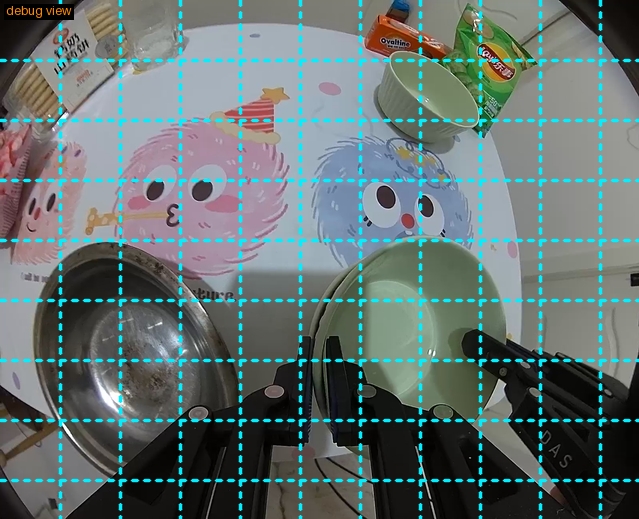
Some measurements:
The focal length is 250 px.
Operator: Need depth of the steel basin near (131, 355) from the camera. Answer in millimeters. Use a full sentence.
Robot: The steel basin near (131, 355) is at a depth of 153 millimeters.
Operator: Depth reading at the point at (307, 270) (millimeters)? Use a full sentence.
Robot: The photo places the point at (307, 270) at a depth of 192 millimeters.
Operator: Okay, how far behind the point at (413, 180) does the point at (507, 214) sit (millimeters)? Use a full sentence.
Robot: From the viewpoint, the point at (507, 214) is farther than the point at (413, 180) by approximately 36 millimeters.
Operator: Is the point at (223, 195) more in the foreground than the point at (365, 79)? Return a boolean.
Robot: true
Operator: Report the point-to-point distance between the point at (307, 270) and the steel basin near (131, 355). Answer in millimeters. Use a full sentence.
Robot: distance from the point at (307, 270) to the steel basin near (131, 355) is roughly 167 millimeters
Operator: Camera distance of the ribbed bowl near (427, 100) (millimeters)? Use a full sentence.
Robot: The depth of the ribbed bowl near (427, 100) is 232 millimeters.
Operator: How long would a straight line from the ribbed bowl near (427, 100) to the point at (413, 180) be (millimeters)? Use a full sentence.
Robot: distance from the ribbed bowl near (427, 100) to the point at (413, 180) is roughly 139 millimeters
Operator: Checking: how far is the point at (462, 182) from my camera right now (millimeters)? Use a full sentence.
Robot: Judging by eye, the point at (462, 182) is 240 millimeters from the camera.
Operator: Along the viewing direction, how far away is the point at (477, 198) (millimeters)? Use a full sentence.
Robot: Along the camera's viewing axis, the point at (477, 198) is 244 millimeters out.
